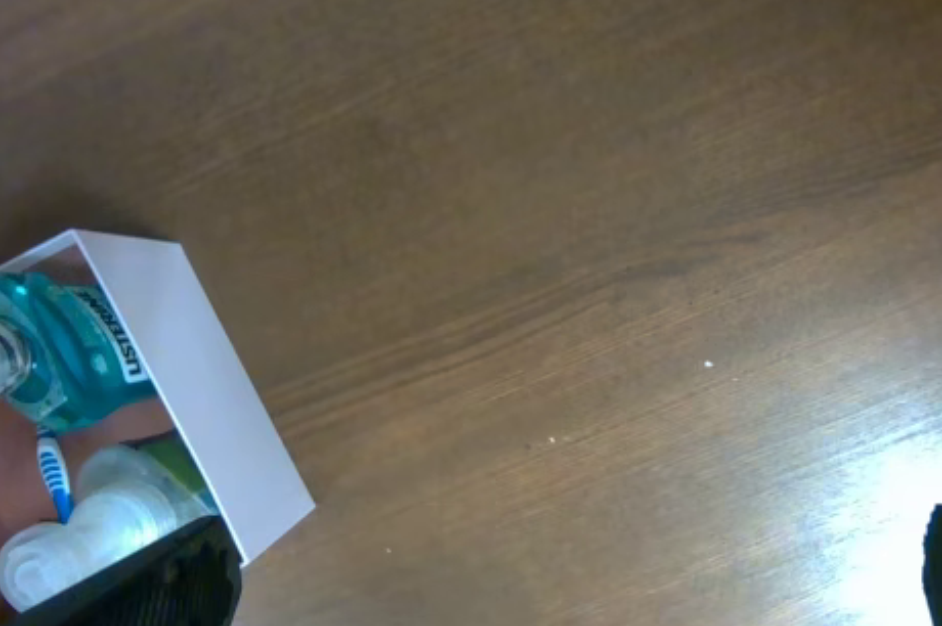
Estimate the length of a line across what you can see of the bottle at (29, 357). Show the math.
True span ≈ 6.1 cm
Opposite edges: (19, 410), (46, 277)
Span in pixels = √((46 − 19)² + (410 − 277)²) = 136 px
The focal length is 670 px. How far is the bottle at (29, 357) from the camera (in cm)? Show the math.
Depth = focal length × true span / span in pixels = 670 × 6.1 / 136 = 30.1 cm
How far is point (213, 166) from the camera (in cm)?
42.0
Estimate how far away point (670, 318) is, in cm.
41.6
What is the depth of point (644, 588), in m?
0.422
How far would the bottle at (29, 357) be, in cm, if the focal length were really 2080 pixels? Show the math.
Depth = focal length × true span / span in pixels = 2080 × 6.1 / 136 = 93.3 cm
